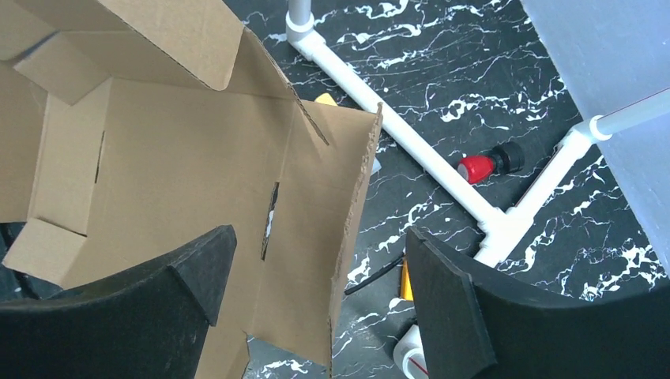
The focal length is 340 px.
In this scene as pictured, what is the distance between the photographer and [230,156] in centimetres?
26.9

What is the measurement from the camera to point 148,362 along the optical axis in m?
0.079

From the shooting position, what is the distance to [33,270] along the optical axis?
33.5 cm

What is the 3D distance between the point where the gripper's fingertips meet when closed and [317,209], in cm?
8.8

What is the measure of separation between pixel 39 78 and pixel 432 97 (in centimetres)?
44.1

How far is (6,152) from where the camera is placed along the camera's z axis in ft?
1.063

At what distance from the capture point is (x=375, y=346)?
0.407 meters

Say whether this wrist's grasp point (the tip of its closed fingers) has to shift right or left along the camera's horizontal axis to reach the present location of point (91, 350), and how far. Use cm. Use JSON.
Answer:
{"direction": "left", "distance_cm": 3.6}

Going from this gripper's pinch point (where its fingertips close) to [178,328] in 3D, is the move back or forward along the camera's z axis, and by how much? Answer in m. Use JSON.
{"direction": "back", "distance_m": 0.055}

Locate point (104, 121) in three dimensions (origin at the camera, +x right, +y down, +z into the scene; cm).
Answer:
(-23.2, -7.1, 34.0)

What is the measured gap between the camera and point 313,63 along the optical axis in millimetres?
452

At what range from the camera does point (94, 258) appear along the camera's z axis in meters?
0.331

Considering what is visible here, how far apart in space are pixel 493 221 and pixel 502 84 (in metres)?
0.203

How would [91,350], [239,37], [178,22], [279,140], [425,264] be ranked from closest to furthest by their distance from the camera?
[91,350], [425,264], [178,22], [239,37], [279,140]

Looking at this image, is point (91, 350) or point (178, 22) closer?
point (91, 350)

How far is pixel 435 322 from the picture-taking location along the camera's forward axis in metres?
0.105

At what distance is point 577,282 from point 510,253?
102mm

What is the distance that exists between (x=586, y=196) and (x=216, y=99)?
0.493m

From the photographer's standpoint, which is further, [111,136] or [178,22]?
[111,136]

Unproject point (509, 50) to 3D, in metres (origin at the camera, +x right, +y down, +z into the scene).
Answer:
(0.252, -0.208, 0.493)

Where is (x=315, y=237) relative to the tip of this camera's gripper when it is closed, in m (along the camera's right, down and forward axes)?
(-0.006, 0.013, 0.089)

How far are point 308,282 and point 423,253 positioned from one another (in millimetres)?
140

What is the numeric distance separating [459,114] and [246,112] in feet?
1.038

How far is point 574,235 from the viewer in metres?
0.461

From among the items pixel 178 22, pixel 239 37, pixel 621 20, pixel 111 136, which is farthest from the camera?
pixel 621 20

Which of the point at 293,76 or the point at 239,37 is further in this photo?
the point at 293,76

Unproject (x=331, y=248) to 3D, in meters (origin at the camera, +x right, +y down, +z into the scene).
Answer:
(-0.003, 0.038, 0.234)
